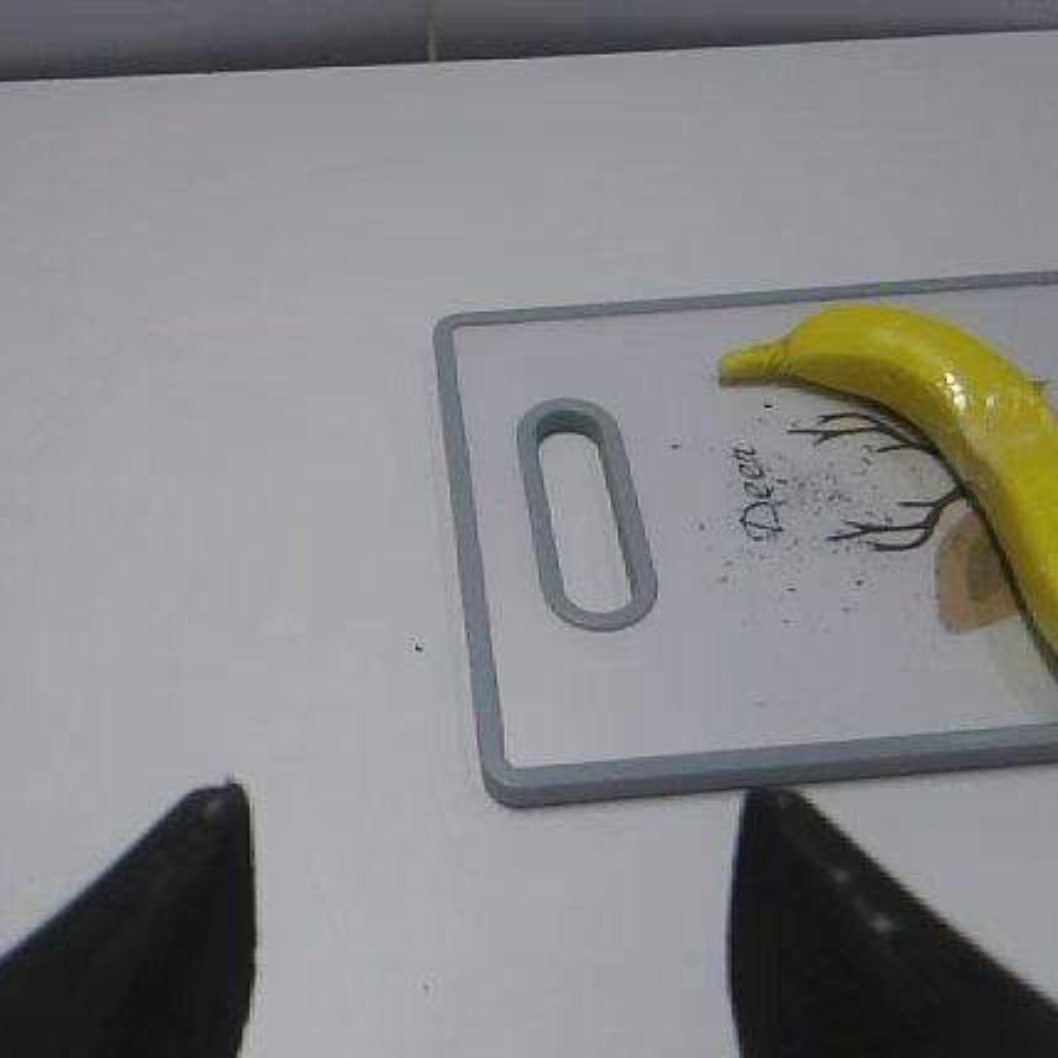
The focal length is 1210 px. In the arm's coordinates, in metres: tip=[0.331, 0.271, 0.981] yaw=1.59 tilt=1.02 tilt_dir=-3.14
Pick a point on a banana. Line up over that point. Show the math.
Banana: pixel (901, 359)
Spot straight below the gripper: below the picture
Offset right in the picture ≈ 0.161 m
Offset up in the picture ≈ 0.291 m
Picture right, in the arm's axes = (cos(yaw), sin(yaw)) = (cos(1.59), sin(1.59)) = (-0.019, 1.000)
Picture up, in the arm's axes = (-sin(yaw), cos(yaw)) = (-1.000, -0.019)
Move = offset right · picture right + offset up · picture up = 0.161 · (-0.019, 1.000) + 0.291 · (-1.000, -0.019) = (-0.294, 0.155) m
Goal = tip + move = (0.331, 0.271) + (-0.294, 0.155) = (0.037, 0.426) m
Distance to move = √((-0.294)² + 0.155²) = 0.332 m
Lined up to begin with (within 0.02 m)? 0.332 ≥ 0.02, so no
